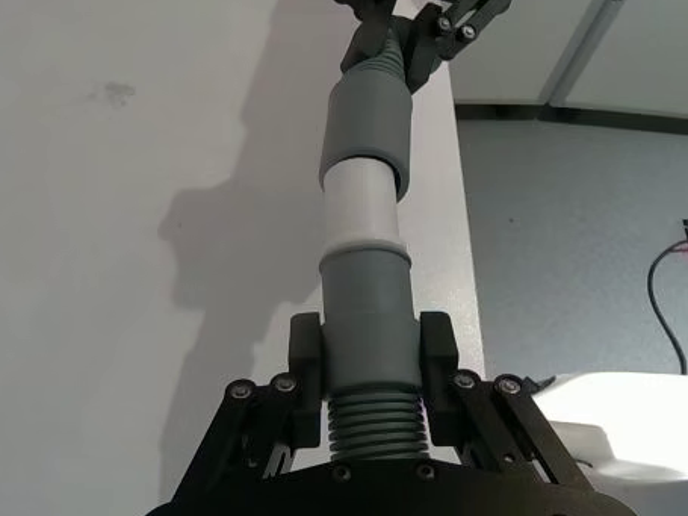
I want the depth gap: how far behind the spot at x=142, y=432 is the spot at x=572, y=368, in centimeters? Roughly is fine.
It's 68 cm farther away.
Does the spot at x=127, y=0 or the spot at x=610, y=126 sit farther from the camera?
The farther one is the spot at x=610, y=126.
Does the spot at x=591, y=500 fall at a range of less than 20 cm from the camera?
yes
Give me the direct distance from the spot at x=572, y=368 to the spot at x=34, y=341. Report lengths in centimeters. Roughly is fine.
Roughly 85 cm in a straight line.
Is the spot at x=34, y=341 or is the spot at x=256, y=43 the farther one from the camera?
Farther: the spot at x=256, y=43
Next, the distance between the spot at x=610, y=126 and the spot at x=256, y=43. Report lengths in centimeters. Roughly is fine.
About 107 cm.
